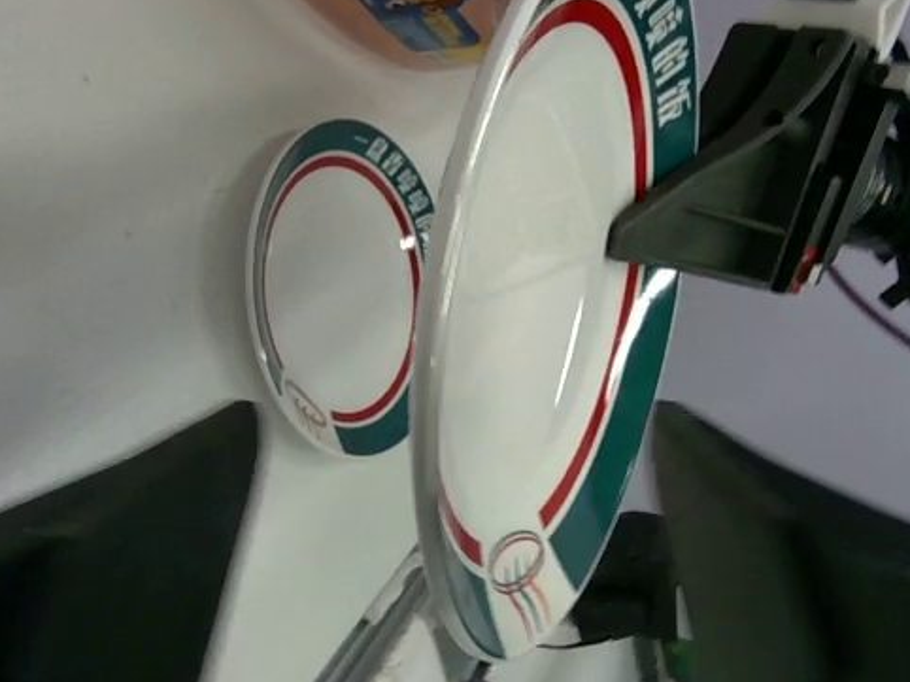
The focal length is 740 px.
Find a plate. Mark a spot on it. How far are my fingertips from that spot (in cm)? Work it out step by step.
Where the fingertips would meet: pixel (452, 414), depth ≈ 14.9 cm
Plate: pixel (338, 229), depth ≈ 43.8 cm
Ahead = object depth − fingertip depth = 43.8 − 14.9 = 28.9 cm
Right of the fingertips ≈ -7.9 cm
Down from the fingertips ≈ -7.8 cm
Straight-line distance = √(ahead² + right² + down²) = √(28.9² + (-7.9)² + (-7.8)²) = 31.0 cm
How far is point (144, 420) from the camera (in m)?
0.32
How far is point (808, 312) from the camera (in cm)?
73.4
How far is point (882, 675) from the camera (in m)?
0.06
